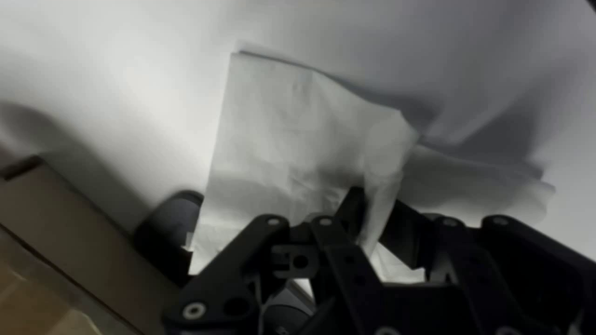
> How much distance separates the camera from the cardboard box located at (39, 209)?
Close to 153mm.
